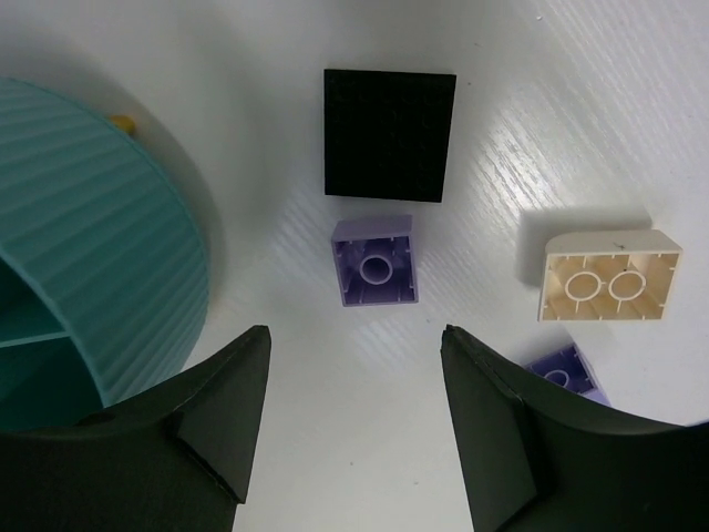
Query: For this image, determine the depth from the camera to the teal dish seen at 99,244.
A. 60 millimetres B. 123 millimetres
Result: B. 123 millimetres
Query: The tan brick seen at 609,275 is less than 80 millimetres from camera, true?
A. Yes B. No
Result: B. No
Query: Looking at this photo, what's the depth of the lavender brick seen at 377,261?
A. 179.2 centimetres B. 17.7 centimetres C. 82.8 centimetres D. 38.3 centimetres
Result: B. 17.7 centimetres
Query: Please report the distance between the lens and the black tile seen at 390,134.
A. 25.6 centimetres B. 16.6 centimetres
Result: B. 16.6 centimetres
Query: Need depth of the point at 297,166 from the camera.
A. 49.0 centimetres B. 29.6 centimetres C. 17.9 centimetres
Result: C. 17.9 centimetres
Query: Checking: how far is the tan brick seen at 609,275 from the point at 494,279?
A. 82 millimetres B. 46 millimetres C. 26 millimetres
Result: B. 46 millimetres
